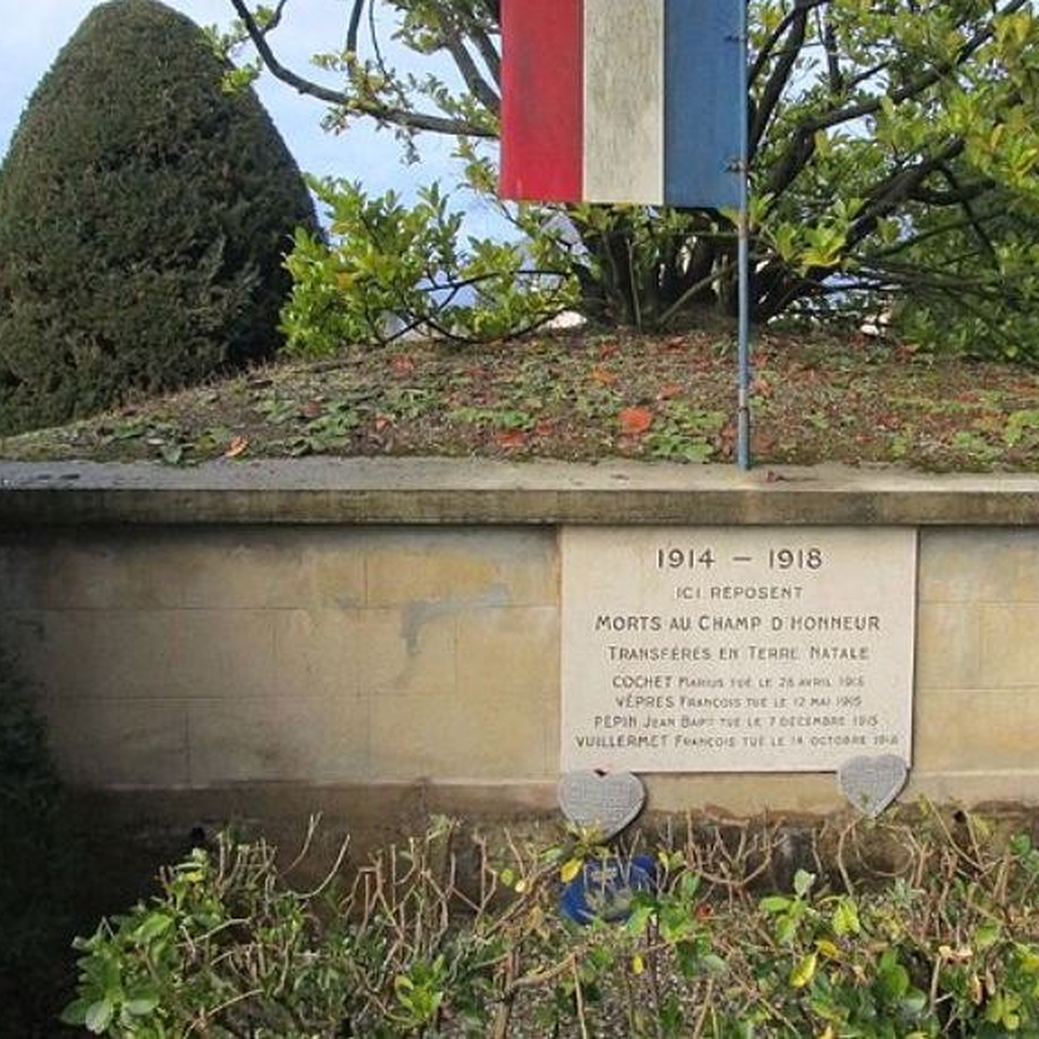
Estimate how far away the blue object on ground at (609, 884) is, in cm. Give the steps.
Edge pixels: (559, 895), (659, 879)
Actual span ≈ 22.5 cm
Span in pixels = √((659 − 559)² + (895 − 879)²) = 101 px
Focal length ≈ 1270 px
Distance = focal length × actual span ÷ span in pixels = 1270 × 22.5 ÷ 101 = 282.9 cm
